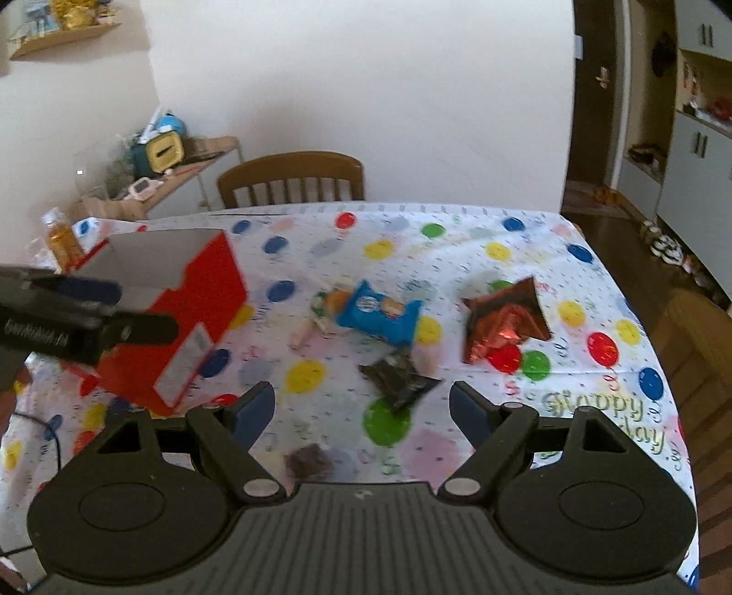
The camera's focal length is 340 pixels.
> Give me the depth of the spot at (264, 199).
I'd estimate 0.986 meters.
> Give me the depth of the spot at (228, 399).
I'd estimate 0.320 meters.
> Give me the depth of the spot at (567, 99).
I'd estimate 0.871 meters.
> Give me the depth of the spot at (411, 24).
I'd estimate 0.818 meters.
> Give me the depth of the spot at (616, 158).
I'd estimate 2.023 meters.
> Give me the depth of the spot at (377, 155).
I'd estimate 1.156 meters.
